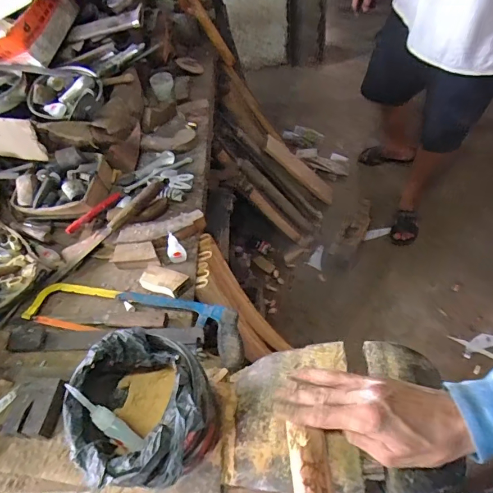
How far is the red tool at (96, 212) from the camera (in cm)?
91.6
